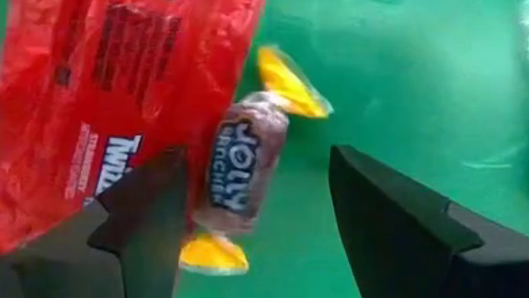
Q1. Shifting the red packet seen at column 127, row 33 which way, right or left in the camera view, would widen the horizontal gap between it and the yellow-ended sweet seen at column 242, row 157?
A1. left

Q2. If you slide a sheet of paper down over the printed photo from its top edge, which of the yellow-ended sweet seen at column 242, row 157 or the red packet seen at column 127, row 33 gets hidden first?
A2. the red packet

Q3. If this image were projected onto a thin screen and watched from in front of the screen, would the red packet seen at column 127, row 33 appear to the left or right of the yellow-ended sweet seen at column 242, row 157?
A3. left

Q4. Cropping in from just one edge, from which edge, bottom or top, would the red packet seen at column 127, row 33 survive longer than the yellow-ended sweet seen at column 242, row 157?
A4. bottom

